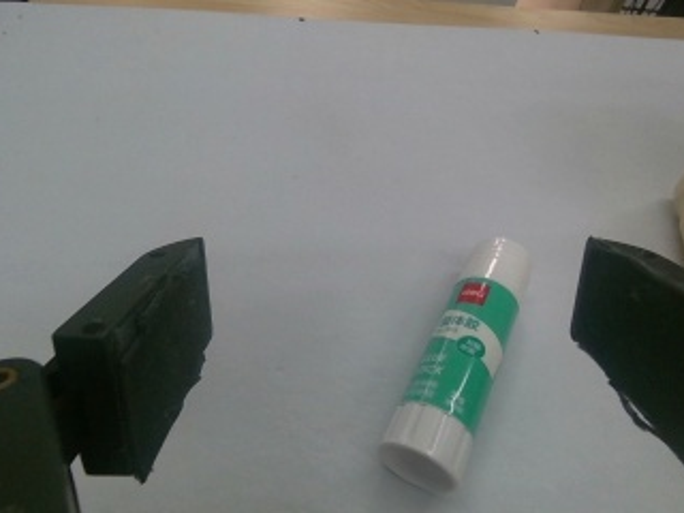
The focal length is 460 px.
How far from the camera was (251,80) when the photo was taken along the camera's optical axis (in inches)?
11.01

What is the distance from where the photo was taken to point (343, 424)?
0.502 feet

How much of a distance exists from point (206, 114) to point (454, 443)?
0.21 m

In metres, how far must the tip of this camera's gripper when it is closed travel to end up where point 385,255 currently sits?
0.09

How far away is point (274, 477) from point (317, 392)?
3.1 cm

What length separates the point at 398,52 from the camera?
0.33 meters

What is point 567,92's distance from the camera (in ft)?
1.07

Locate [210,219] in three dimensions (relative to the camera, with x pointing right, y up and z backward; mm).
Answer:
(-58, 16, -203)

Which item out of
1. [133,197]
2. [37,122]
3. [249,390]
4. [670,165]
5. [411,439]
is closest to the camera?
[411,439]

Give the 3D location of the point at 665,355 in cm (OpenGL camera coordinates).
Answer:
(5.4, -1.7, -7.7)

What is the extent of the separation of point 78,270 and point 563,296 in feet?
0.66

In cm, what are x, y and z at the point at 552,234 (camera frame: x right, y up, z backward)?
(10.4, 1.1, -22.9)

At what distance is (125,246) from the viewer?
18.7cm

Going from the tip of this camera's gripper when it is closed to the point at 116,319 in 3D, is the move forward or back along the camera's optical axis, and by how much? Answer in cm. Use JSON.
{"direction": "back", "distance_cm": 4.7}

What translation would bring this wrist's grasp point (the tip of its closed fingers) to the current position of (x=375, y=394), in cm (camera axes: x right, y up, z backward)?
(0.1, -4.2, -4.9)

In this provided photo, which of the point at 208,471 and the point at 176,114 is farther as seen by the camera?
the point at 176,114

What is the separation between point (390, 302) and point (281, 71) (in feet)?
0.59

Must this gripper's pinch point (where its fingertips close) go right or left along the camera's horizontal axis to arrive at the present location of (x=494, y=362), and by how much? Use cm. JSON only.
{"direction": "right", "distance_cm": 3.9}

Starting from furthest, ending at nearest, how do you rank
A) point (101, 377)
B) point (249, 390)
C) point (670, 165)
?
1. point (670, 165)
2. point (249, 390)
3. point (101, 377)

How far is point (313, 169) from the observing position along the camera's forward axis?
234mm

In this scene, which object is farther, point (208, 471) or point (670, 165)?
point (670, 165)

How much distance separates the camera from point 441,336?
0.512 feet

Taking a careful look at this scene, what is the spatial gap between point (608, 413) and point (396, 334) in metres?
0.08

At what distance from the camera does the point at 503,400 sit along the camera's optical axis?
0.17m

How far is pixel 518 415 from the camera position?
0.537 feet

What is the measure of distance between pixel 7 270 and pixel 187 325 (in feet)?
0.43

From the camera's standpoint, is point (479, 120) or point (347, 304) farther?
point (479, 120)
